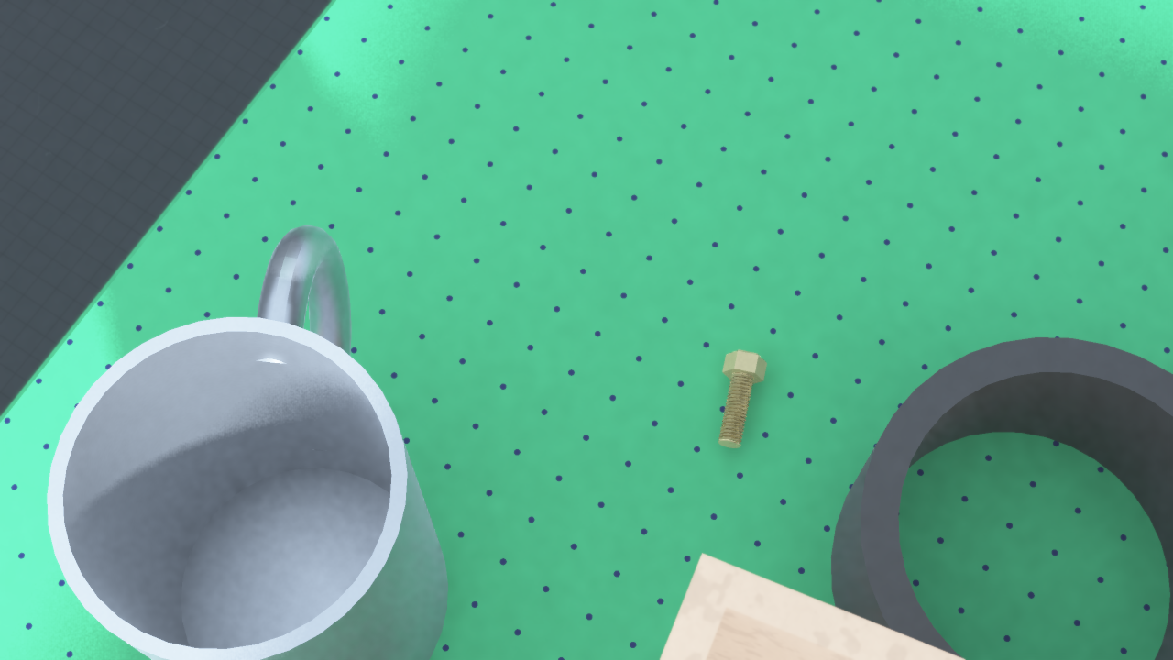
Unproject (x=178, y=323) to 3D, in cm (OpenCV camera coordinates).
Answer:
(-10.8, -0.2, 44.6)

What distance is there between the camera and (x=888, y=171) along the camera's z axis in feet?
1.51

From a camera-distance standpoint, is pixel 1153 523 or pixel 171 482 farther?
pixel 1153 523

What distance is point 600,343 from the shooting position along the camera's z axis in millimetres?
444

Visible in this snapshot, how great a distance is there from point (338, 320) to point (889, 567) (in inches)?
5.53

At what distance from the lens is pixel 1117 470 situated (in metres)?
0.43

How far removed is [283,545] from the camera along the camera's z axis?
1.381 ft

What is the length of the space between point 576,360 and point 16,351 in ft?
3.13

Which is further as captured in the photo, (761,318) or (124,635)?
(761,318)

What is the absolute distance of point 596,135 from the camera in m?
0.47

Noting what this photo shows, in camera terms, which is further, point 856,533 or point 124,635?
point 856,533

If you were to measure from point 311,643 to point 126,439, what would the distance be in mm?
66

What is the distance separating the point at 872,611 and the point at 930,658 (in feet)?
0.61

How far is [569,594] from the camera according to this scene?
421mm

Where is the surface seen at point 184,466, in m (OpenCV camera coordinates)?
(-0.092, 0.031, 0.387)

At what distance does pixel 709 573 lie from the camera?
20.0cm

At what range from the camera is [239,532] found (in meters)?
0.42

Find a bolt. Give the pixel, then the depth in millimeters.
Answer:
(739, 392), 432 millimeters
